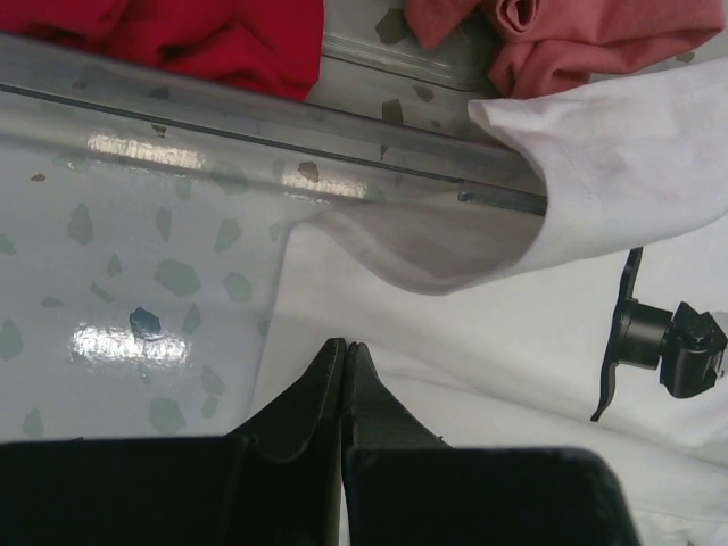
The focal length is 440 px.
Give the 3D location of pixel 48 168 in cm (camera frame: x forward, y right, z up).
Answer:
(17.9, -13.2, 4.4)

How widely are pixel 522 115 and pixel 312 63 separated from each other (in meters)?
0.09

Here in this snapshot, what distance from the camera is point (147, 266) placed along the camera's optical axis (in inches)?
7.64

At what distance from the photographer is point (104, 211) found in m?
0.19

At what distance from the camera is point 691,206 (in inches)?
5.94

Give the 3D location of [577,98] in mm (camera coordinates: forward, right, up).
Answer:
(166, 78, 67)

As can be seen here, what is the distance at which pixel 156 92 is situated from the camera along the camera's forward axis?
0.11 meters

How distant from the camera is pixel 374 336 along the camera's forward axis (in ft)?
0.74

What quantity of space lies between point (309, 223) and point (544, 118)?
0.359ft

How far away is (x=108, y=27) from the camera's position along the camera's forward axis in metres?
0.11

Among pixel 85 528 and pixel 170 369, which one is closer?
pixel 85 528

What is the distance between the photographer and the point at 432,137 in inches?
5.17

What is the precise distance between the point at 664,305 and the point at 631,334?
1.17 inches

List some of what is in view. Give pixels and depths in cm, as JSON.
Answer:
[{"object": "white cloth", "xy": [512, 377], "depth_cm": 25.1}]

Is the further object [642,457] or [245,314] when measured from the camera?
[642,457]

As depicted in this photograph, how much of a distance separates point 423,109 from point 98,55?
0.481ft

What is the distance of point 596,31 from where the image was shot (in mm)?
184

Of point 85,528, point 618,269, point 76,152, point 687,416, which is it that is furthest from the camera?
point 687,416
